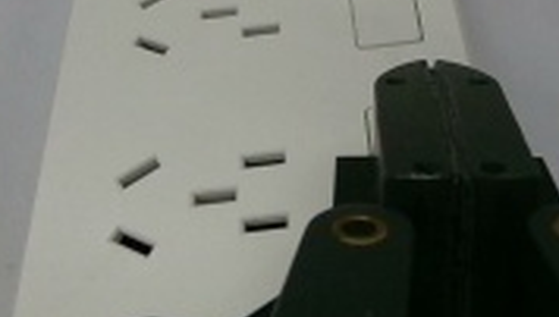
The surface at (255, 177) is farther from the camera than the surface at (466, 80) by 30 mm.
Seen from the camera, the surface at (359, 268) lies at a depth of 67 mm.
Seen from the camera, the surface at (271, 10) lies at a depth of 146 mm.
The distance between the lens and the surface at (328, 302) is 63 mm.
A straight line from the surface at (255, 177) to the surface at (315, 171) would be 11 mm long.
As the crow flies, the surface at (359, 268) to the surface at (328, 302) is 6 mm.
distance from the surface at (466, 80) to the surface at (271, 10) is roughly 60 mm
